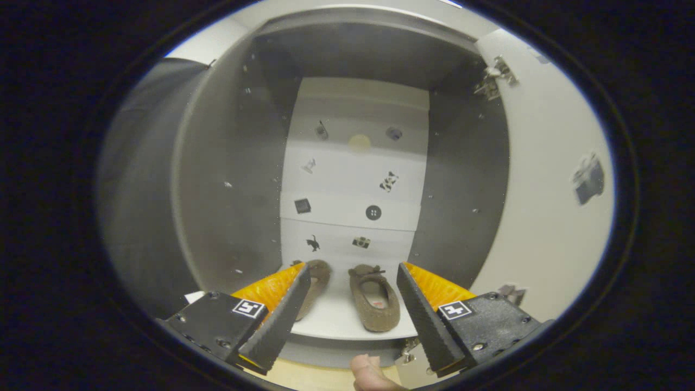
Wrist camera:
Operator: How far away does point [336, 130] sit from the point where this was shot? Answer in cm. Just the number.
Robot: 39.0
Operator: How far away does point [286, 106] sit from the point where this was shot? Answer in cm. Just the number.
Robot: 34.1
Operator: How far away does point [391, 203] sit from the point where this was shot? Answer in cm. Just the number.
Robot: 41.0
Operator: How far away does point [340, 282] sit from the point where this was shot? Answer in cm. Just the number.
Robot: 41.6
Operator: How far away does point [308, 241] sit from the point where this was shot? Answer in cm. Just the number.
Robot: 42.3
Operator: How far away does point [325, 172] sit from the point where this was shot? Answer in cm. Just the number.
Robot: 40.2
